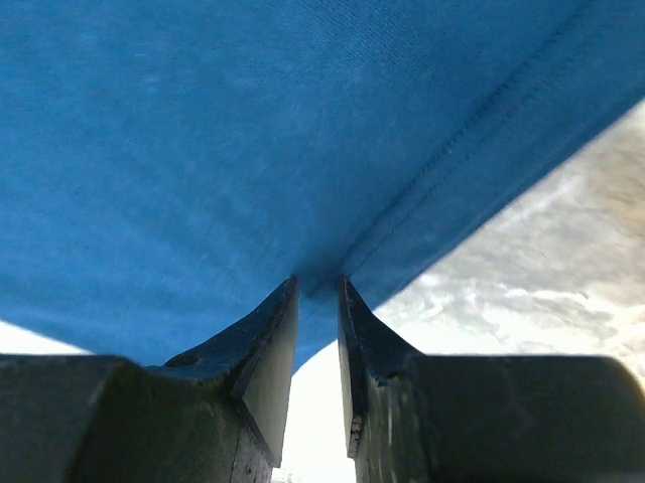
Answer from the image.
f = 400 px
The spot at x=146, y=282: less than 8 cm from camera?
No
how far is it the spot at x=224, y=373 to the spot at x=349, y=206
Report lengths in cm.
Approximately 7.5 cm
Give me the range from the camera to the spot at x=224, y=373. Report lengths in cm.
Approximately 6.4 cm
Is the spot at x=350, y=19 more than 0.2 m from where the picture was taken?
No
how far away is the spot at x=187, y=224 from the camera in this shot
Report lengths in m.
Approximately 0.136 m
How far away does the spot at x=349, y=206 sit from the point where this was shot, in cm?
Approximately 12.8 cm
